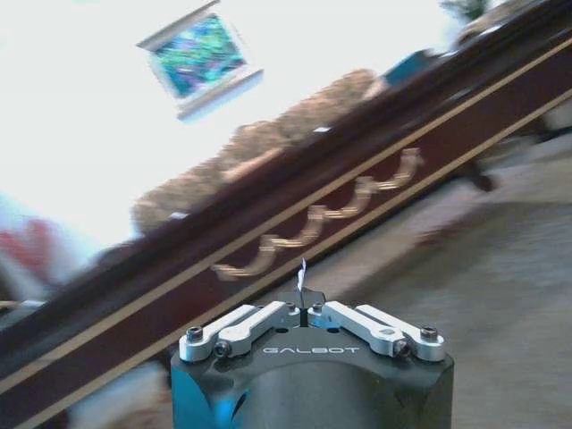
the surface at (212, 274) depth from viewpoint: 0.63 metres.
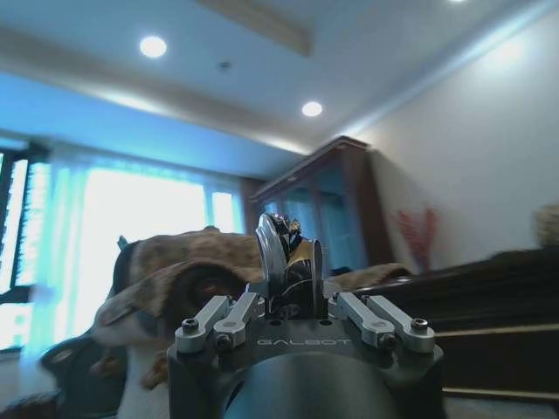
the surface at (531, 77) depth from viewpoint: 2.44 metres.
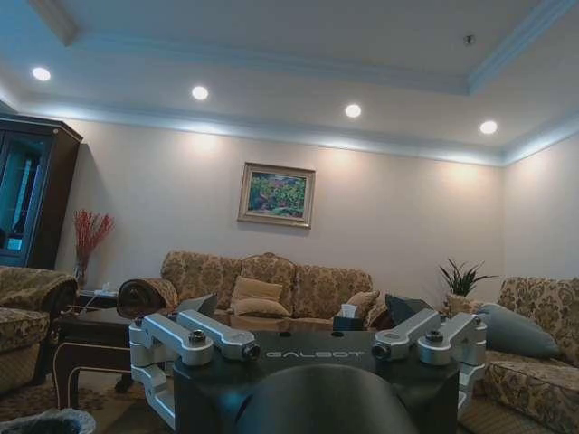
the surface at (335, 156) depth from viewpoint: 4.06 metres.
